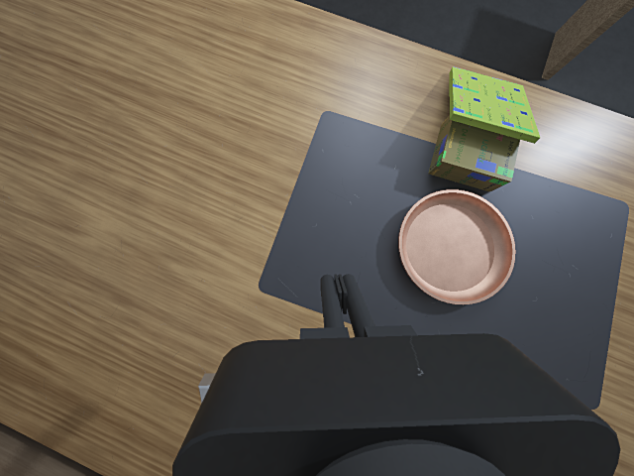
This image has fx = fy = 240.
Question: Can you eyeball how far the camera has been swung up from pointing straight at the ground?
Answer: 9°

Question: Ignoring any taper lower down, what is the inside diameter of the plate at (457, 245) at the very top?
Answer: 16 cm

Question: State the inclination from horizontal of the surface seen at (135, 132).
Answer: 0°

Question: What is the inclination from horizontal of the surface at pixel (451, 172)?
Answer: 90°

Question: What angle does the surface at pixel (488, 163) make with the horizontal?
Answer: 0°

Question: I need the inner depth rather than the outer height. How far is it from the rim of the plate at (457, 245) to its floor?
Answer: 2 cm

